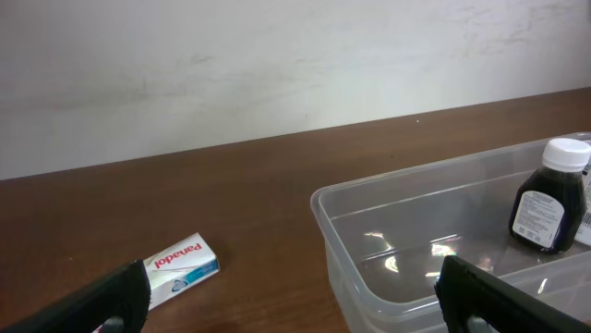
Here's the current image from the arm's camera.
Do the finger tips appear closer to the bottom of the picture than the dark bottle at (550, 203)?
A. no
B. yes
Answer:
B.
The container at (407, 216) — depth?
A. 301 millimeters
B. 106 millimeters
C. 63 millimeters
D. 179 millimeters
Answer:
A.
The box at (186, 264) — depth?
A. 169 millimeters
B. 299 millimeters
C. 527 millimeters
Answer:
B.
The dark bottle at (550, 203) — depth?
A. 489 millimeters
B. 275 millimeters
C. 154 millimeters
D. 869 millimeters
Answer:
B.
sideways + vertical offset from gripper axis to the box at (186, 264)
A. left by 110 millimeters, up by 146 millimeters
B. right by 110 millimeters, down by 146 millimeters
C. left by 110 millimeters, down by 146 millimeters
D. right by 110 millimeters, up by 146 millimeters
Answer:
C.
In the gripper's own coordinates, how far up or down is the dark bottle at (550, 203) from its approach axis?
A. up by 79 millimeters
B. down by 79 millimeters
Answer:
B.
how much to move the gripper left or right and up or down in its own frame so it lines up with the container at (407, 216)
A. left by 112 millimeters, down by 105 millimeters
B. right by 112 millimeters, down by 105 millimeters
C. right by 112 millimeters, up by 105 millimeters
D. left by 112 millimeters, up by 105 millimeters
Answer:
B.
